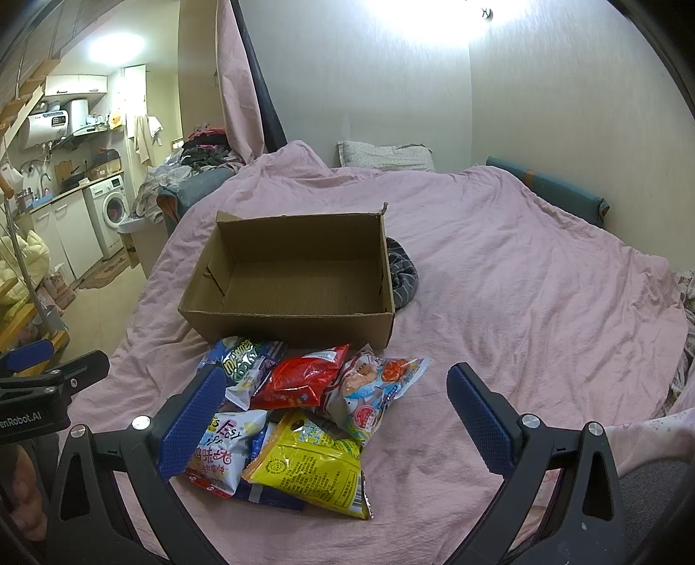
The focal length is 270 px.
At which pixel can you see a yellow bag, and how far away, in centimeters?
(311,467), 17.0 centimeters

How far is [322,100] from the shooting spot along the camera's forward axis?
140.8cm

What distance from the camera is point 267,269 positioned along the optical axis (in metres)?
0.470

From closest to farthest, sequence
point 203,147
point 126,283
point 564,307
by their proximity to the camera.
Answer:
point 564,307 → point 203,147 → point 126,283

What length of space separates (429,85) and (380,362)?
1878mm

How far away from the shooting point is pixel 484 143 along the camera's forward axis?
54.93 inches

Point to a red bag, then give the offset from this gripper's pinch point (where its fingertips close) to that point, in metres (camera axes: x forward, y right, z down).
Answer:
(299,377), offset (0.117, -0.036, 0.049)

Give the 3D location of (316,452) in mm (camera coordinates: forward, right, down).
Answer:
(182, -16, 128)

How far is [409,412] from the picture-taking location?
0.268 m

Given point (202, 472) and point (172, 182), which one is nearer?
point (202, 472)

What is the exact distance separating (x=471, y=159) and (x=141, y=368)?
6.913ft

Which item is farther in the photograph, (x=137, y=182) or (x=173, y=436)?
(x=137, y=182)

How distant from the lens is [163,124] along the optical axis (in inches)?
92.01

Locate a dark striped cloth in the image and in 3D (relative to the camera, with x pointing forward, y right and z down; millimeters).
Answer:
(401, 271), at (460, 114, -30)

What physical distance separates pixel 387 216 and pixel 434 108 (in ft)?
4.304

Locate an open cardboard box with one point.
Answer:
[286, 324]

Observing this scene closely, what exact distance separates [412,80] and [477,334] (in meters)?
1.764

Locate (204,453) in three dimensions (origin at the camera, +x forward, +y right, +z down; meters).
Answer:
(0.169, -0.108, 0.135)

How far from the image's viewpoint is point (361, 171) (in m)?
1.207

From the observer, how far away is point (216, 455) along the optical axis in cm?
16.9

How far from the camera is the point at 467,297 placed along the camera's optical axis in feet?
1.405
